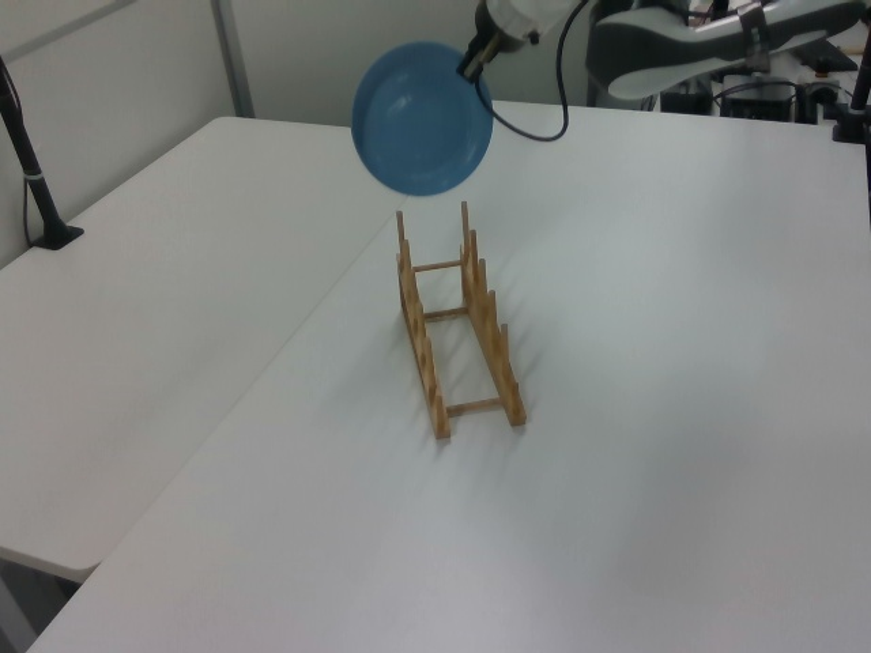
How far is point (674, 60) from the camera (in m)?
0.815
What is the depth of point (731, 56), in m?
0.814
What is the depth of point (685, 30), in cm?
81.4
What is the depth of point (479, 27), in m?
0.966
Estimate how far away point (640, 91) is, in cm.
85.0
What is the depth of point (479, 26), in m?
0.965
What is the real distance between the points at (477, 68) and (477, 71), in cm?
0.3
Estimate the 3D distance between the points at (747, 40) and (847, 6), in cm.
8.9
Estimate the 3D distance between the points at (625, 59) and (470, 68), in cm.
24.4
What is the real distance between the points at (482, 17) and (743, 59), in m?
0.296
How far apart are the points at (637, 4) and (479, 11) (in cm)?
21.2
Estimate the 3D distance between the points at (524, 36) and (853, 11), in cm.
32.7
